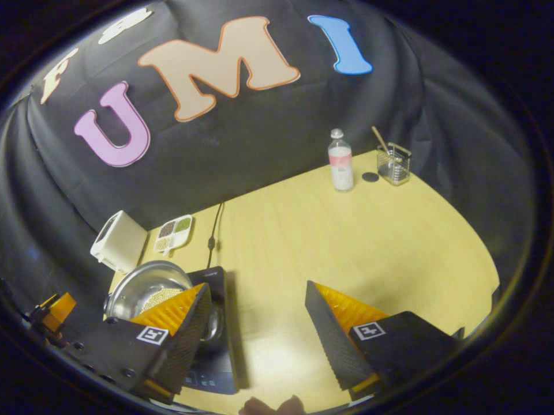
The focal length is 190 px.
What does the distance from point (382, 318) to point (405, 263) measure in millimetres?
294

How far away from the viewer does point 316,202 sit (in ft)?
1.679

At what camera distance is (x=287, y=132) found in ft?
1.699

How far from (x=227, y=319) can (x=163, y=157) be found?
500 millimetres

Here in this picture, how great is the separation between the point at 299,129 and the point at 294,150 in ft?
0.276

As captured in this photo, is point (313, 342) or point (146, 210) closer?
point (313, 342)

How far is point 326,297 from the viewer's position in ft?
0.366

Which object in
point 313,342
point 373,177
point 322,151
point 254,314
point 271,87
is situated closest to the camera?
point 313,342

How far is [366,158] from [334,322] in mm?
683

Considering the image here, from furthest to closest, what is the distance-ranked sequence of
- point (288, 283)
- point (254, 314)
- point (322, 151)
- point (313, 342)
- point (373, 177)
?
point (322, 151), point (373, 177), point (288, 283), point (254, 314), point (313, 342)

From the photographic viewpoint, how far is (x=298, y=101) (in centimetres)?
45.1

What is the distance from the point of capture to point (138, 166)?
43.6cm

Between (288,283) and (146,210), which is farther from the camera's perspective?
(146,210)

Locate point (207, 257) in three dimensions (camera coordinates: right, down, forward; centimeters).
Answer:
(-18.1, 15.0, 44.5)

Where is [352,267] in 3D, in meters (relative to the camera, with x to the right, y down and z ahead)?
(0.152, 0.131, 0.328)

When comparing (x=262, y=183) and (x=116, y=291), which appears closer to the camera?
(x=116, y=291)

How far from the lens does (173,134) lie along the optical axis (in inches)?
16.54

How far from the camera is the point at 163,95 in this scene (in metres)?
0.332

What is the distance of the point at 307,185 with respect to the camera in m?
0.591

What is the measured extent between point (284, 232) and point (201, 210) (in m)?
0.344

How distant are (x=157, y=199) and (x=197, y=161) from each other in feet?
0.705

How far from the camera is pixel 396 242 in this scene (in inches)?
13.19

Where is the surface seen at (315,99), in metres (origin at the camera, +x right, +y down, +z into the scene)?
(0.125, -0.362, 0.454)
